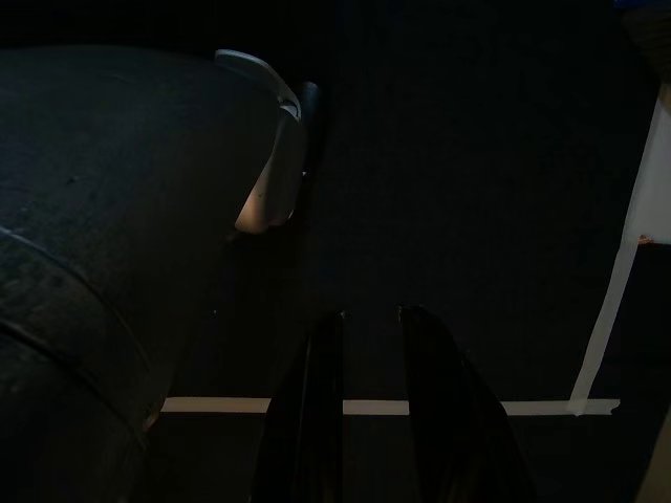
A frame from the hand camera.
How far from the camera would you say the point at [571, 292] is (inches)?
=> 26.4 inches
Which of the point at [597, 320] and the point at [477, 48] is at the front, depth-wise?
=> the point at [477, 48]
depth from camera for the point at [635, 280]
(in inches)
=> 26.9 inches
